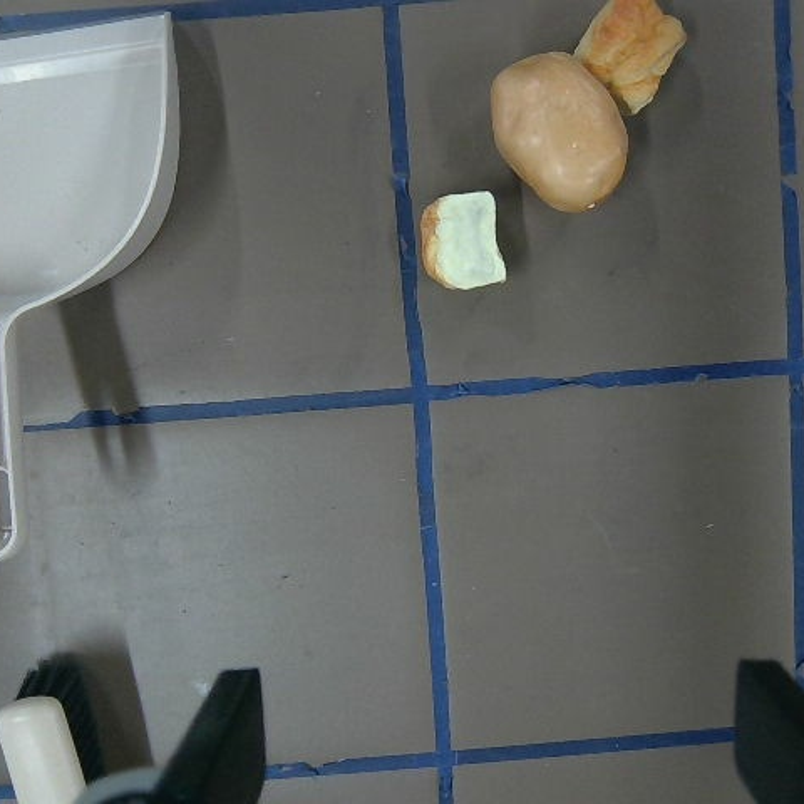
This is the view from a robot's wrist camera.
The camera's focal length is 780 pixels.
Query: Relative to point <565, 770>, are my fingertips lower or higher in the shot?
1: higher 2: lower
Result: 1
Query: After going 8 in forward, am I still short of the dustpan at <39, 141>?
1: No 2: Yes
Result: 2
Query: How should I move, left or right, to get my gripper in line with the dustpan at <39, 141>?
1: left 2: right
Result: 1
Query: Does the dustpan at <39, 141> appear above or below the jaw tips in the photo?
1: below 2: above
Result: 2
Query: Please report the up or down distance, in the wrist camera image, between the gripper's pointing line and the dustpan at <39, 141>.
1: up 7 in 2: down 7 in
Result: 1
